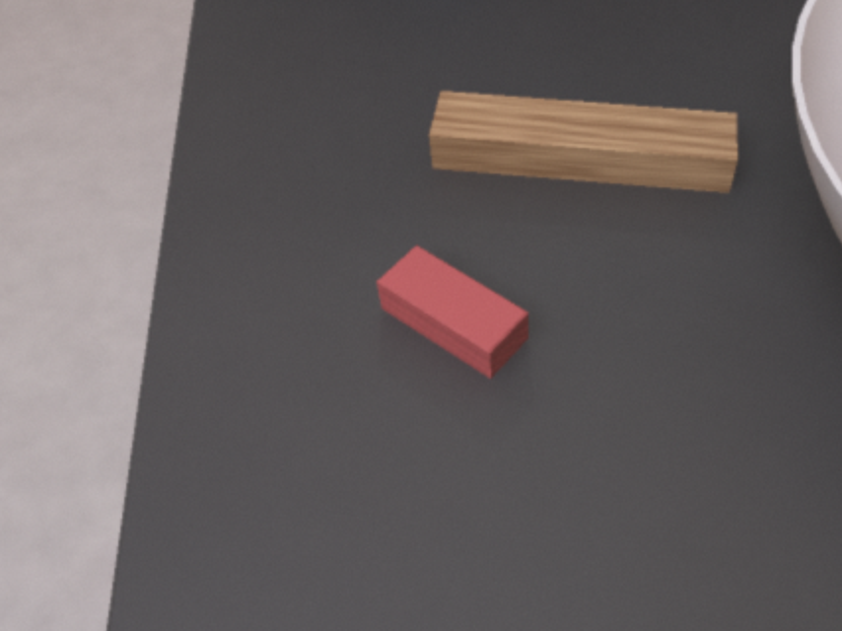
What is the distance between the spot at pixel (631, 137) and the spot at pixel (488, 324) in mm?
111
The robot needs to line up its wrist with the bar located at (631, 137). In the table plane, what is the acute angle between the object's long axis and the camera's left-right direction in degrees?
10
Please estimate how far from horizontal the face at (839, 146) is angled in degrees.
57
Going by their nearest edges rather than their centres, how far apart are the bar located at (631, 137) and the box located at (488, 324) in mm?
58
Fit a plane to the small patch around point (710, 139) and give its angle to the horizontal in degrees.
0
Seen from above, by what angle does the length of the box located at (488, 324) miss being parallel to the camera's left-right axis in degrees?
41
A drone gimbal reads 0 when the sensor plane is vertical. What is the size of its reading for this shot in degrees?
52
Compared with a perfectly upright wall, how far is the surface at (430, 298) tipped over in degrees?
89
